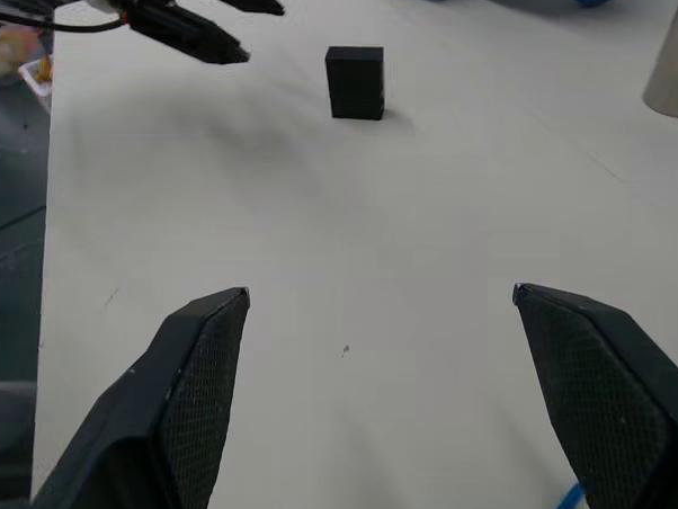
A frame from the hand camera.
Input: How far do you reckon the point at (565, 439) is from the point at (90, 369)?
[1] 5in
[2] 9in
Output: [2]
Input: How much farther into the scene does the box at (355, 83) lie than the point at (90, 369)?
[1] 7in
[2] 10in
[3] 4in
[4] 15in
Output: [3]
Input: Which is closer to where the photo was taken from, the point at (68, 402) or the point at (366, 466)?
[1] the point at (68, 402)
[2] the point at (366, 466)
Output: [2]
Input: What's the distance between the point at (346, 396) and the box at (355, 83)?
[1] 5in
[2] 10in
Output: [2]
